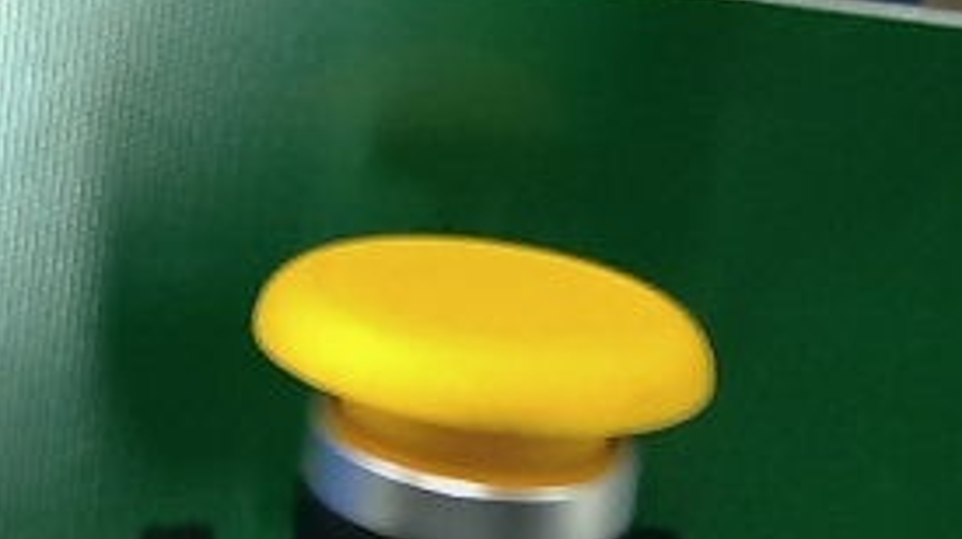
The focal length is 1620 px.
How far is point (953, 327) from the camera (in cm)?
18.7
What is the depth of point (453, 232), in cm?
18.6
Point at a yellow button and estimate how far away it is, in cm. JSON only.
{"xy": [474, 358], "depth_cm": 13.7}
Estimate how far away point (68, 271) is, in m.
0.19
